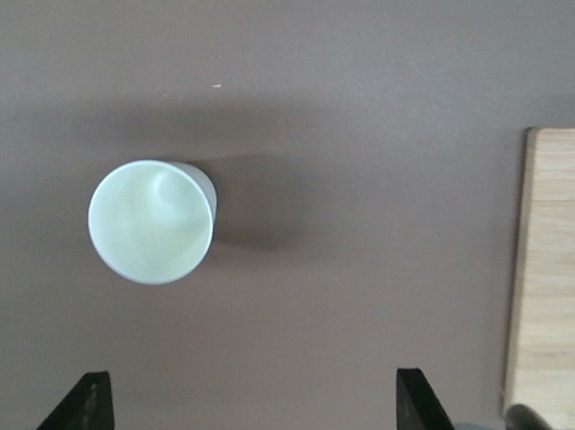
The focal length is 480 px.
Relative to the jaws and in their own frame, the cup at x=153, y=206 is 88 mm left, 32 mm up and 209 mm forward.
